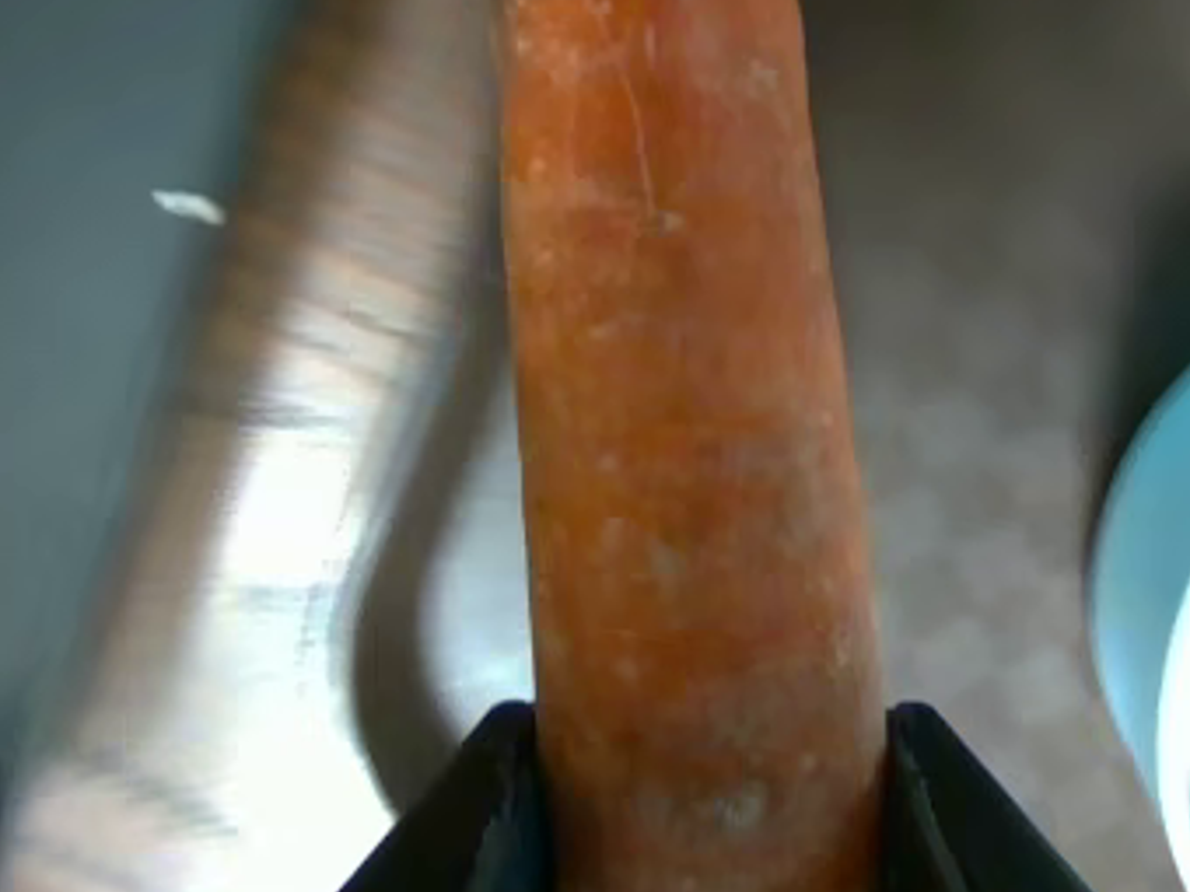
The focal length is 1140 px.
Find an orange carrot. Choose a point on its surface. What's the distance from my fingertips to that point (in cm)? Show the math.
Where the fingertips would meet: at (685, 768), depth ≈ 9.5 cm
Orange carrot: at (691, 463), depth ≈ 8.0 cm
Forward = object depth − fingertip depth = 8.0 − 9.5 = -1.5 cm
Right of the fingertips ≈ 0.1 cm
Down from the fingertips ≈ -2.7 cm
Total distance = √(forward² + right² + down²) = √((-1.5)² + 0.1² + (-2.7)²) = 3.1 cm
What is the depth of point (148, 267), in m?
0.163
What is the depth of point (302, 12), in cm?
16.1
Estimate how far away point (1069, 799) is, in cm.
20.0
